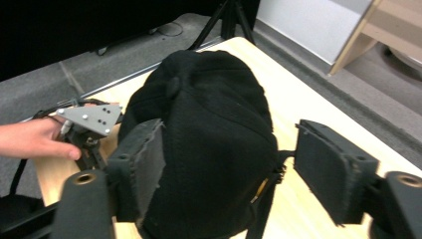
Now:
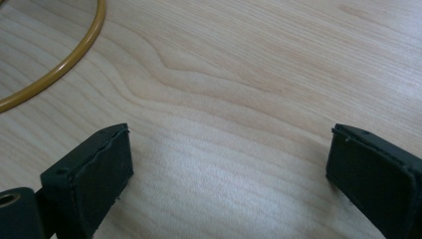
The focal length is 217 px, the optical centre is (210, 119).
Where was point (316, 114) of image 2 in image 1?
out of view
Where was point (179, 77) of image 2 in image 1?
out of view
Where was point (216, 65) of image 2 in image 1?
out of view
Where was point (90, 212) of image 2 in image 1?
on the gripper
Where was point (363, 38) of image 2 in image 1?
out of view
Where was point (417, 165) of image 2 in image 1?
on the gripper
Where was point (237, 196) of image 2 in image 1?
out of view
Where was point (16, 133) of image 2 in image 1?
out of view
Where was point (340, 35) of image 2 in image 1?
out of view
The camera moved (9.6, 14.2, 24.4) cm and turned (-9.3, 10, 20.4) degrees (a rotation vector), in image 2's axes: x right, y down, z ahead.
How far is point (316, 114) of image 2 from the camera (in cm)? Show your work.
Match in image 1: out of view, so can't triangulate
Depth: about 11.1 cm
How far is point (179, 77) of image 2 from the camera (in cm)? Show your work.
Match in image 1: out of view, so can't triangulate
Depth: about 12.1 cm
